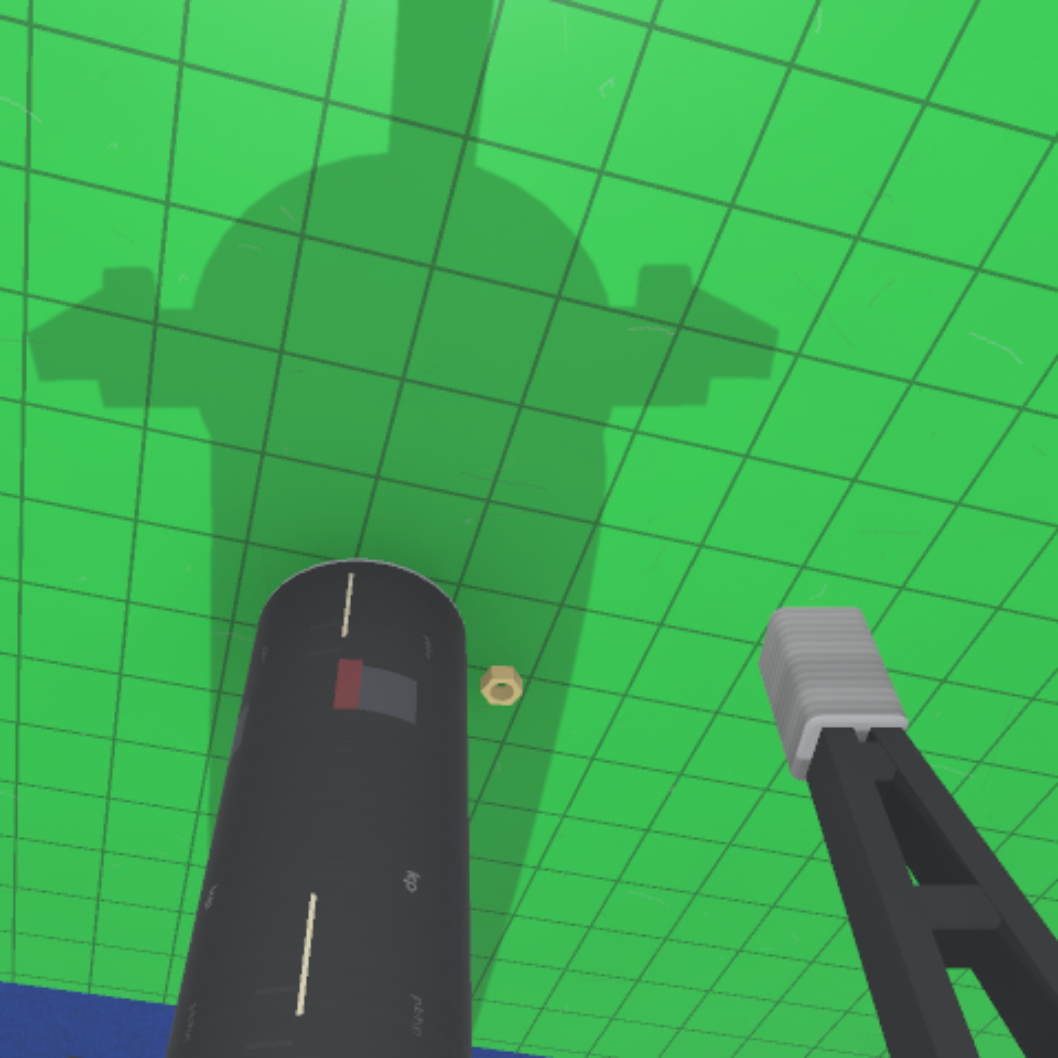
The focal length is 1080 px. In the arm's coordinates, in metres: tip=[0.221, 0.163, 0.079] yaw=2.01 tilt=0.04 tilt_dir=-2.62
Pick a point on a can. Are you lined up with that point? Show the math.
Can: pixel (340, 834)
Where the gripper would land: (390, 218)
Gap right in the picture: about -0.008 m
Gap up in the picture: about -0.083 m
Picture right, in the arm's axes = (cos(yaw), sin(yaw)) = (cos(2.01), sin(2.01)) = (-0.425, 0.905)
Picture up, in the arm's axes = (-sin(yaw), cos(yaw)) = (-0.905, -0.425)
Move = gap right * picture right + gap up * picture up = -0.008 * (-0.425, 0.905) + (-0.083) * (-0.905, -0.425) = (0.079, 0.028) m
Target = tip + move = (0.221, 0.163) + (0.079, 0.028) = (0.300, 0.191) m
Distance to move = sqrt(0.079^2 + 0.028^2) = 0.084 m
Lined up (within 0.02 m)? 0.084 >= 0.02, so no
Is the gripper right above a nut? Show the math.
Nut: pixel (501, 693)
Where the gripper would land: (390, 218)
Gap right in the picture: about 0.025 m
Gap up in the picture: about -0.131 m
Picture right, in the arm's axes = (cos(yaw), sin(yaw)) = (cos(2.01), sin(2.01)) = (-0.425, 0.905)
Picture up, in the arm's axes = (-sin(yaw), cos(yaw)) = (-0.905, -0.425)
Move = gap right * picture right + gap up * picture up = 0.025 * (-0.425, 0.905) + (-0.131) * (-0.905, -0.425) = (0.108, 0.078) m
Target = tip + move = (0.221, 0.163) + (0.108, 0.078) = (0.329, 0.241) m
Distance to move = sqrt(0.108^2 + 0.078^2) = 0.133 m
Lined up (within 0.02 m)? 0.133 >= 0.02, so no
